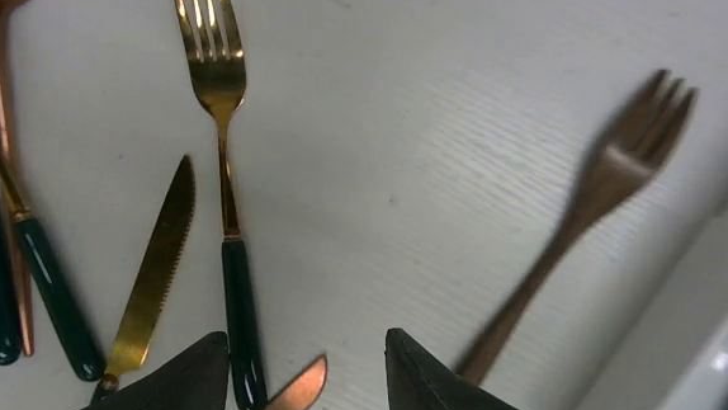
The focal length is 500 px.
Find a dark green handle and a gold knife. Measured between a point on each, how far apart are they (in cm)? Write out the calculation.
Dark green handle: pixel (86, 361), depth ~ 23.6 cm
Gold knife: pixel (154, 278), depth ~ 23.0 cm
Difference across the image ~ 5.2 cm
Depth difference = 23.6 - 23.0 = 0.6 cm
Total distance = sqrt(difference across the image**2 + depth difference**2) = sqrt(5.2**2 + 0.6**2) = 5.2 cm
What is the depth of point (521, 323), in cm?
22.1
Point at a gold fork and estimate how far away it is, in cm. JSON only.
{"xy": [213, 45], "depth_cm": 20.5}
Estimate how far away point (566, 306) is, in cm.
21.8
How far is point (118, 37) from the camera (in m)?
0.210
